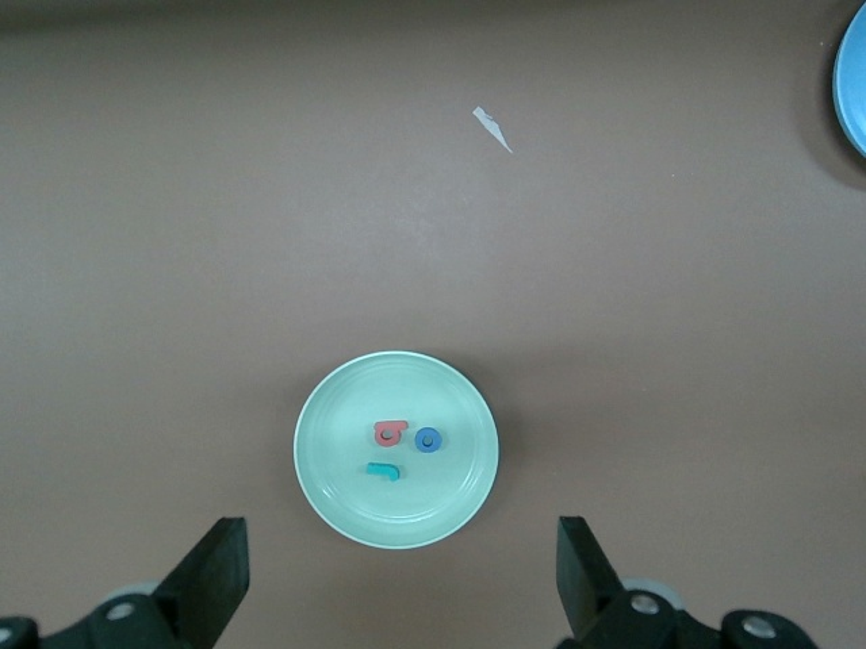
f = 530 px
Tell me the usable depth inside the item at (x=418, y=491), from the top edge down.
2.0 centimetres.
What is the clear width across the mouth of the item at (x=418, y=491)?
18.5 centimetres.
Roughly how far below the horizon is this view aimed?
85 deg.
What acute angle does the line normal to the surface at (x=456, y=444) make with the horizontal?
84 deg.
